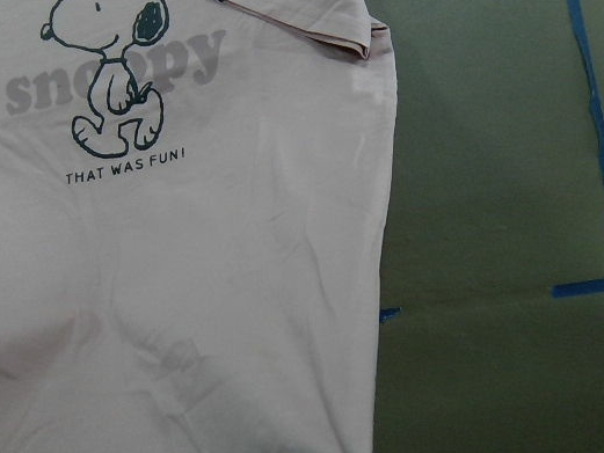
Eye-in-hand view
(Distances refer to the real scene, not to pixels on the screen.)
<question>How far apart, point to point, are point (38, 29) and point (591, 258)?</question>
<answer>51.9 centimeters.</answer>
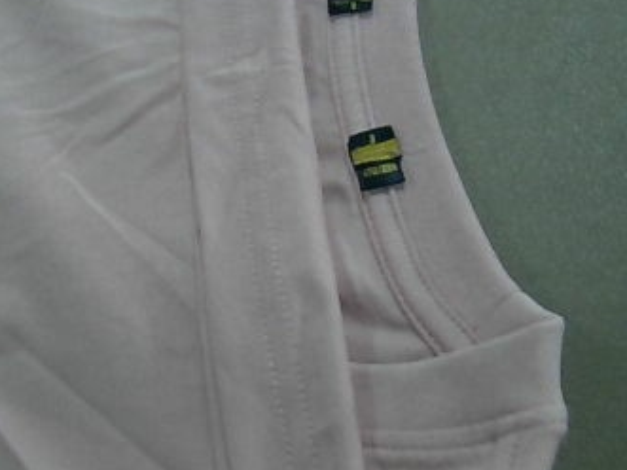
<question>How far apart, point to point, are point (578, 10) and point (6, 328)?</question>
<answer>16.8 centimeters.</answer>
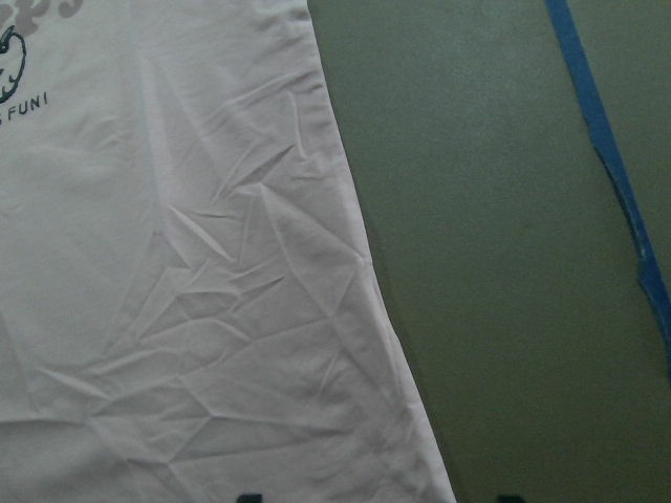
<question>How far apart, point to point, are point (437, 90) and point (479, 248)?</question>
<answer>8.9 centimeters.</answer>
